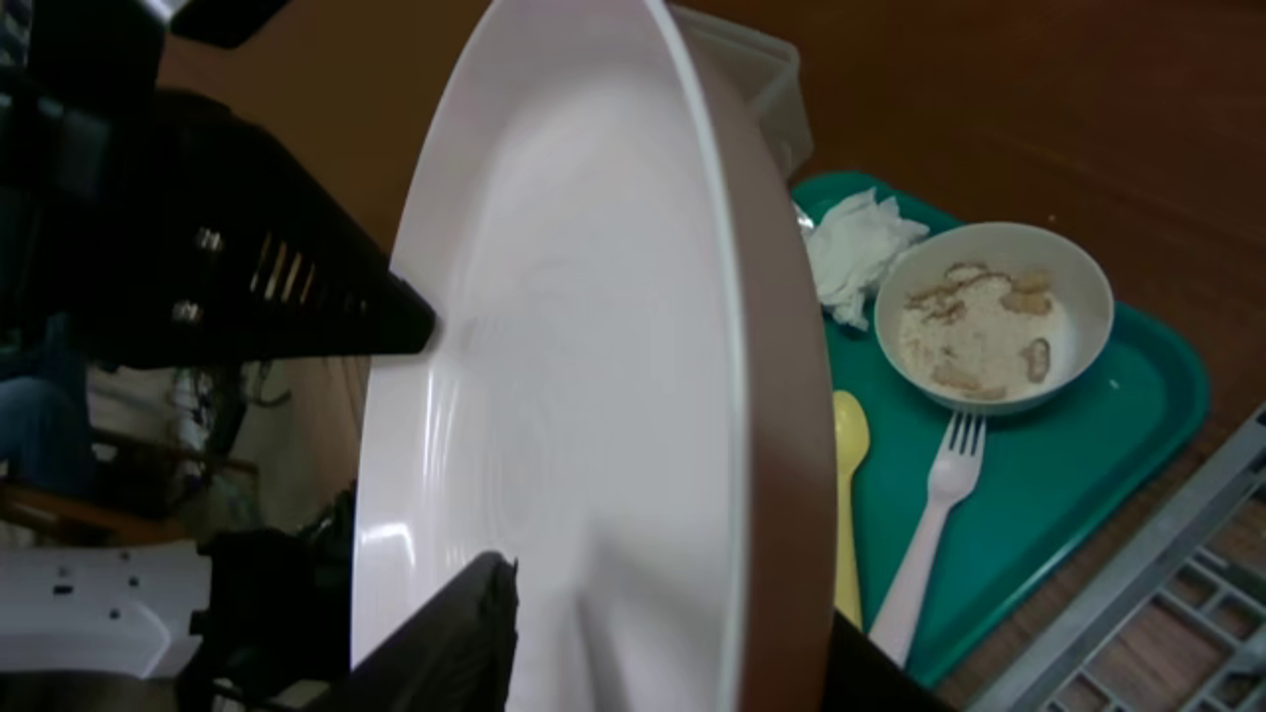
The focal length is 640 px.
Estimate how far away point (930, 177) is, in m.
0.481
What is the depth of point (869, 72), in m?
0.559
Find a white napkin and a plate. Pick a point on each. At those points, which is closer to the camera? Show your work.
White napkin: pixel (863, 236), depth: about 42.8 cm
Plate: pixel (596, 442), depth: about 12.5 cm
Compare the depths: 12.5 < 42.8
Answer: plate
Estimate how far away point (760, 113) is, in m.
0.459
